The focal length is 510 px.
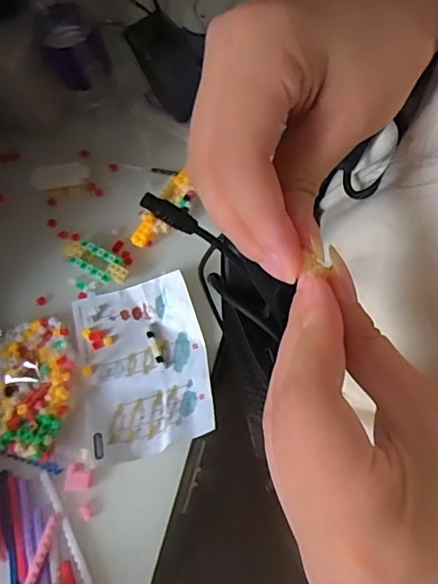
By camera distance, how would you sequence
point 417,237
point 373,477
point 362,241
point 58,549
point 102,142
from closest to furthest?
1. point 373,477
2. point 417,237
3. point 362,241
4. point 58,549
5. point 102,142

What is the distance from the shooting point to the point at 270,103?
152 mm

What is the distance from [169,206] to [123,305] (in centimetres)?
29.1

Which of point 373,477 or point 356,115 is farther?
point 356,115

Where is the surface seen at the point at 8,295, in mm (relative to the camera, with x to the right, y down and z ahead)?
(-219, 1, 568)

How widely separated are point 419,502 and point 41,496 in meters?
0.430

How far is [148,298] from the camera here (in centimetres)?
54.8

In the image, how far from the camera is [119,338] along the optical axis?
1.790 feet

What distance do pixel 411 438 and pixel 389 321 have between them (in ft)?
0.313

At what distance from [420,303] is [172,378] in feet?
1.155

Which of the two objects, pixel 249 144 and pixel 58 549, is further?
pixel 58 549

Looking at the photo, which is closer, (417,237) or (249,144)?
(249,144)

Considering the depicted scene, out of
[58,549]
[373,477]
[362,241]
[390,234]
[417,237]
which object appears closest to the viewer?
[373,477]

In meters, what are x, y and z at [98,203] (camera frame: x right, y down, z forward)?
(-0.137, -0.103, 0.590)

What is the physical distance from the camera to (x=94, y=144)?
0.612 metres

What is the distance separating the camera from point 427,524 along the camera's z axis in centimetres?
13.8

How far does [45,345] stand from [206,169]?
0.415m

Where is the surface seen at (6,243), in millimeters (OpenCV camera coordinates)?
(-233, -57, 587)

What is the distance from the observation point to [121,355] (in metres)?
0.541

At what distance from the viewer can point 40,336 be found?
540 millimetres

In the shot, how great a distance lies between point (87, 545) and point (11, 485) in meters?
0.087

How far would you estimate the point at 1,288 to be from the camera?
571 millimetres

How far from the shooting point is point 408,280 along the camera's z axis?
0.738ft
